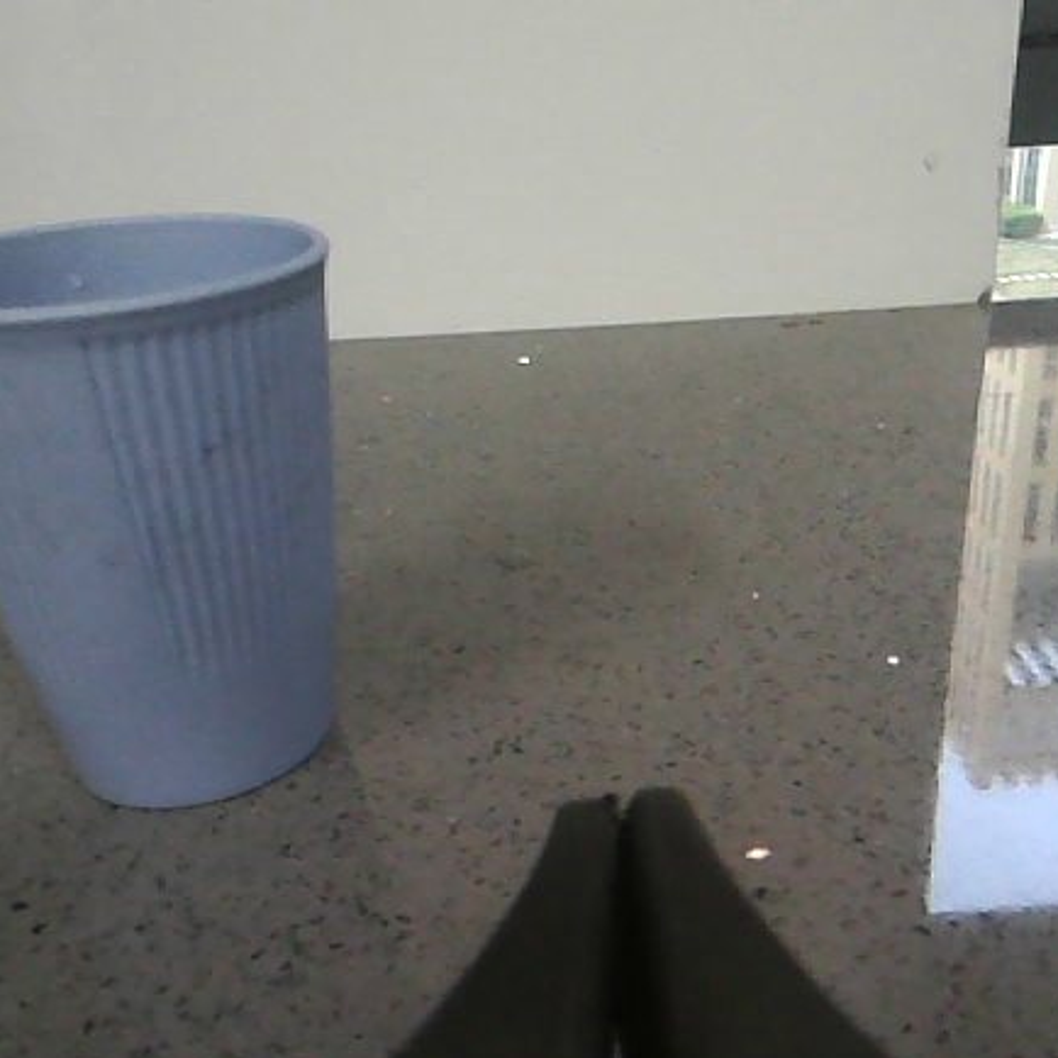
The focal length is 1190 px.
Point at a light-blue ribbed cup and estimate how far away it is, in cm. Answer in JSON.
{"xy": [147, 500], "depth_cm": 20.8}
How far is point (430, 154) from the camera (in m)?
0.528
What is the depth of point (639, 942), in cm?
9.0
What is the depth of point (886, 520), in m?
0.363
